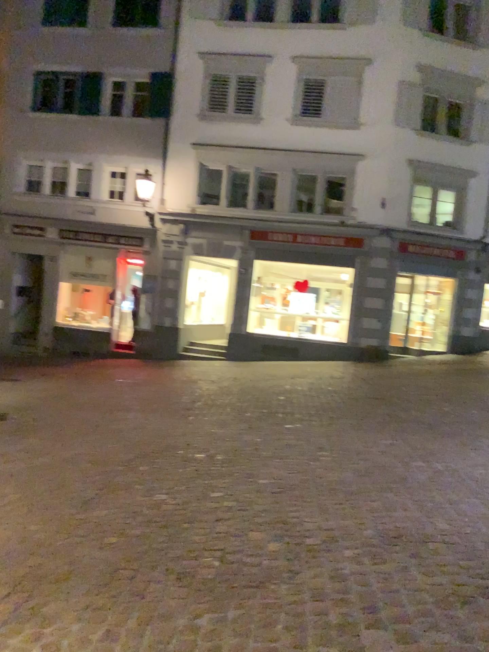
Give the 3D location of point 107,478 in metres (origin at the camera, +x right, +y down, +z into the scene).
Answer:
(-1.06, 1.24, 4.18)

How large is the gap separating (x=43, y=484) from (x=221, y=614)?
2.30 metres

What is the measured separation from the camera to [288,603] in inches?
91.5

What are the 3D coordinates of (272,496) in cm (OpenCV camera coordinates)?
(20, 124, 376)

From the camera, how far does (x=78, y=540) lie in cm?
307

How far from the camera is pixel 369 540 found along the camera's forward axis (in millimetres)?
2988

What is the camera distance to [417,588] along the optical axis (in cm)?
244

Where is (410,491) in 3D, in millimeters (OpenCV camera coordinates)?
(1172, 1215, 3803)

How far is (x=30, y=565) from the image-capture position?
9.06ft

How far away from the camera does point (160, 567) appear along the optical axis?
8.87 ft

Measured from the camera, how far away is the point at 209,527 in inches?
127

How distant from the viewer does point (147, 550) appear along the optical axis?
9.56ft

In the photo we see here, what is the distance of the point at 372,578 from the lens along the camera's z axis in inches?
100

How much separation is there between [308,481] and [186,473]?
0.97 metres
